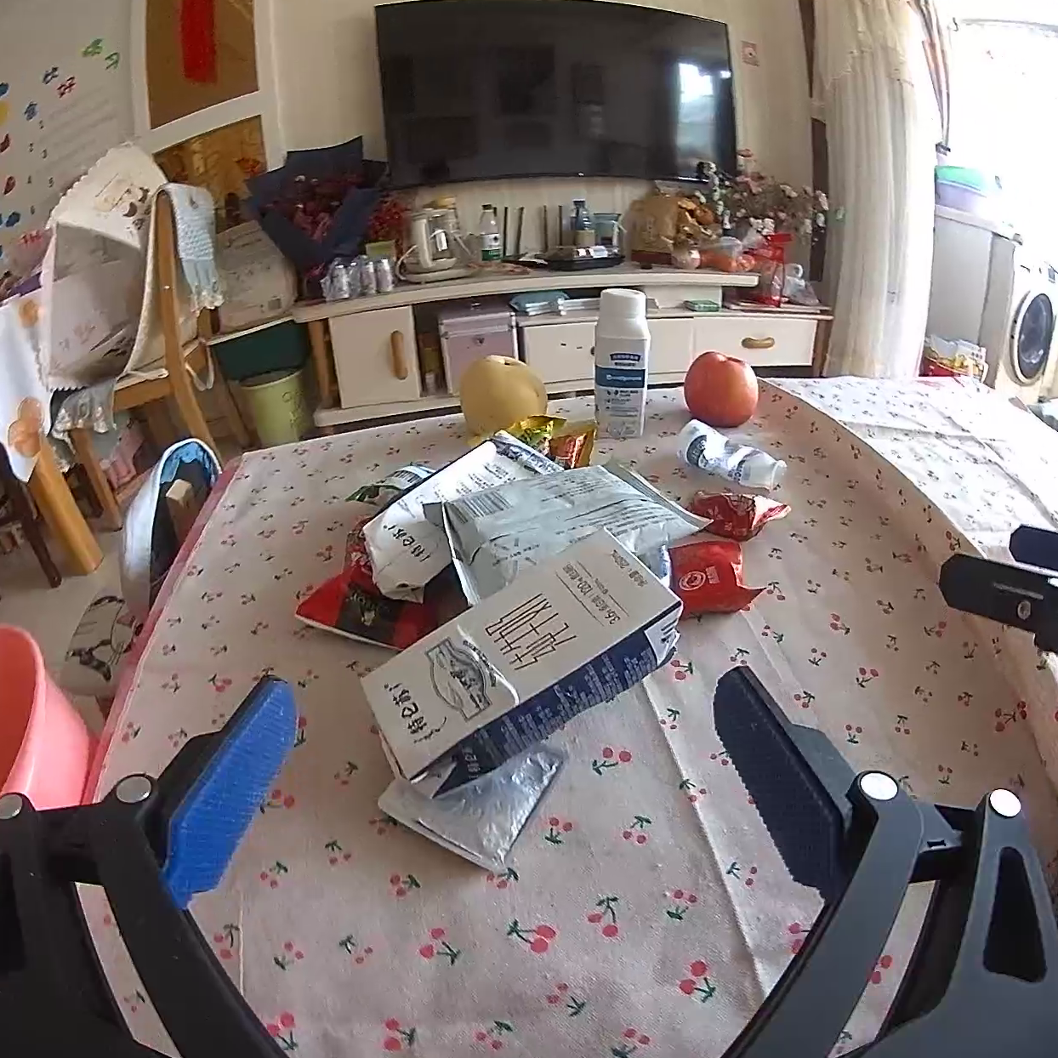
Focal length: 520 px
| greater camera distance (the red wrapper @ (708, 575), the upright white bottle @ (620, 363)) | the upright white bottle |
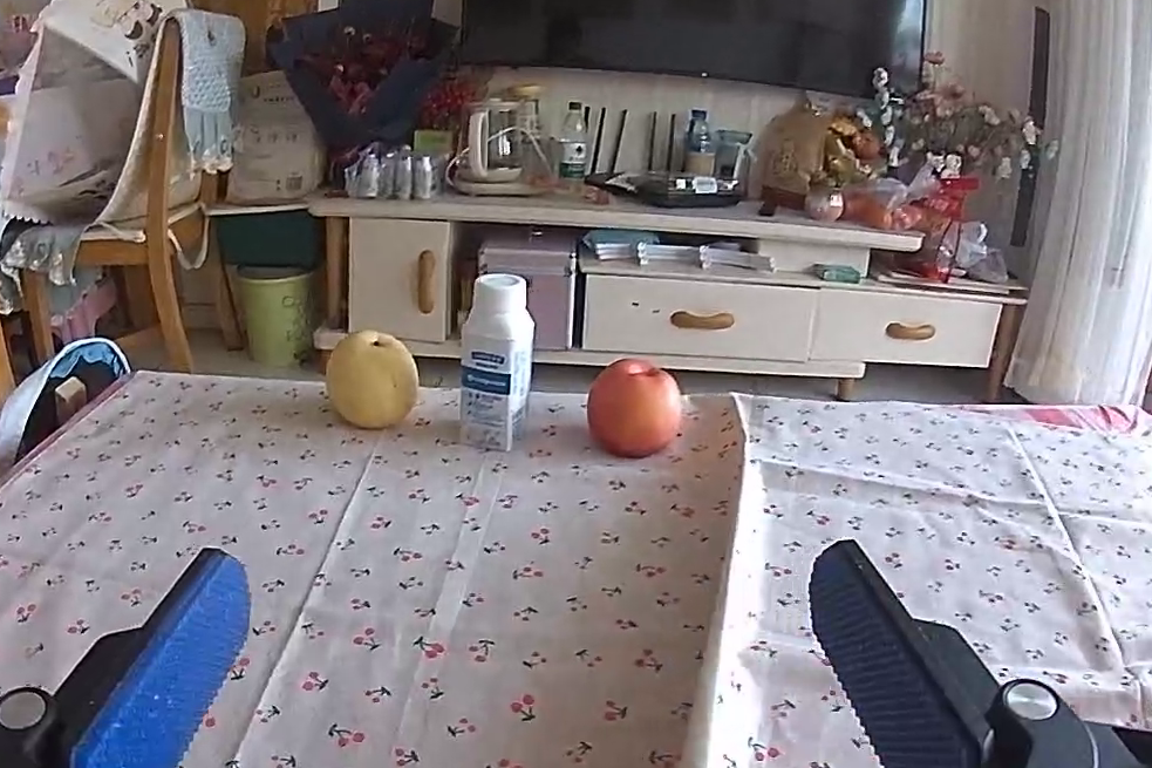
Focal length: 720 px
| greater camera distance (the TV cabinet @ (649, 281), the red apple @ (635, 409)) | the TV cabinet |
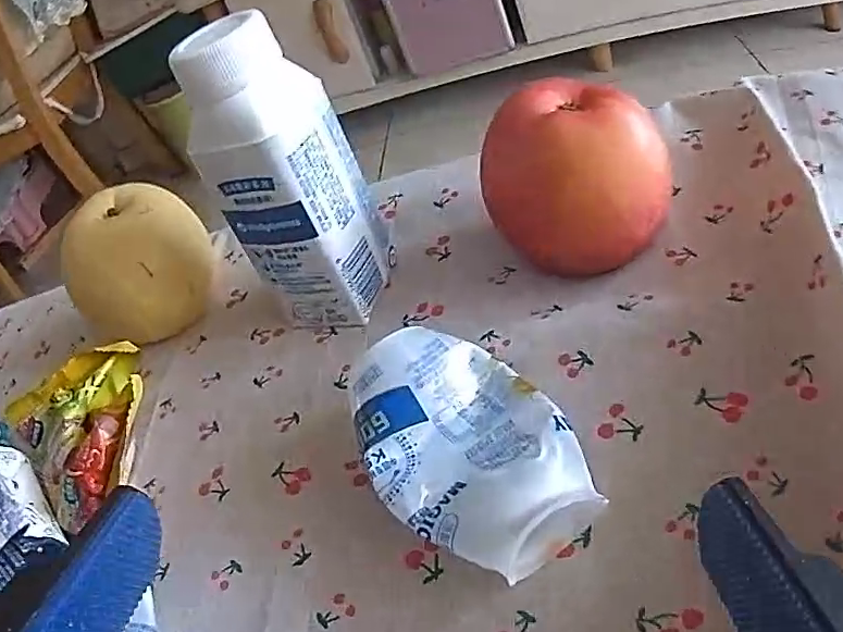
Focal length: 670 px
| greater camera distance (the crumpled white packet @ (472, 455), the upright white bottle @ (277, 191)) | the upright white bottle |
